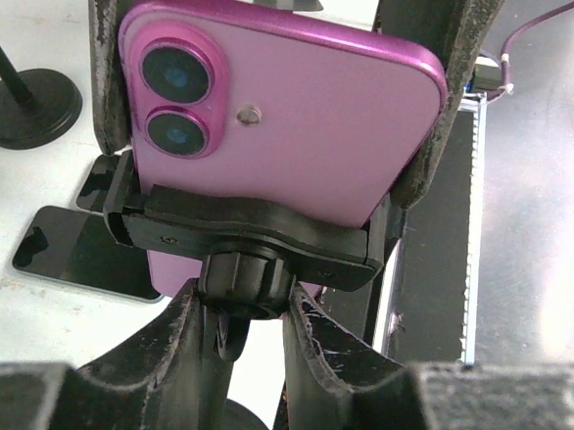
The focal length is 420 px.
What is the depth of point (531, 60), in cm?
49.5
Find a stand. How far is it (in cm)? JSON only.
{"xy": [30, 105], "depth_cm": 46.7}
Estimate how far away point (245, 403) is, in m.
0.33
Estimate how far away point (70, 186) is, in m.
0.43
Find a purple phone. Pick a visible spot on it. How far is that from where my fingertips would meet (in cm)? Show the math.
Where the fingertips would meet: pixel (247, 286), depth ≈ 14.9 cm
Purple phone: pixel (287, 102), depth ≈ 9.2 cm
Ahead = object depth − fingertip depth = 9.2 − 14.9 = -5.7 cm
Right of the fingertips ≈ 1.0 cm
Down from the fingertips ≈ -4.7 cm
Straight-line distance = √(ahead² + right² + down²) = √((-5.7)² + 1.0² + (-4.7)²) = 7.5 cm
